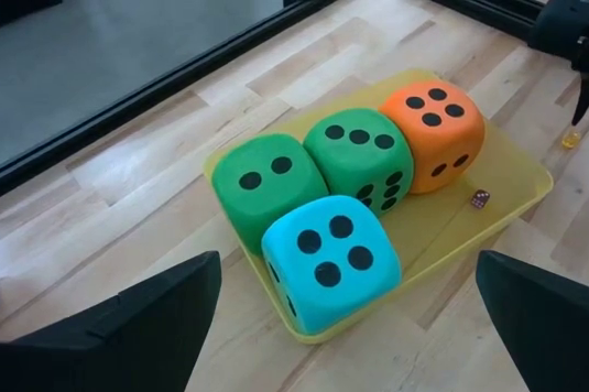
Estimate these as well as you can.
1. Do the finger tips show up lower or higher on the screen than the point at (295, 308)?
Higher.
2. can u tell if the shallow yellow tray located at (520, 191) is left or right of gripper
Right.
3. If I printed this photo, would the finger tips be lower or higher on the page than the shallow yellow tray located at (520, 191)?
Lower.
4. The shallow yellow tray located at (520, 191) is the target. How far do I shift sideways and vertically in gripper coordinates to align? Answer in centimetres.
Right: 19.8cm, down: 6.1cm.
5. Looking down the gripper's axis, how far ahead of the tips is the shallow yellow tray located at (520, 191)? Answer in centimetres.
Roughly 25.5cm.
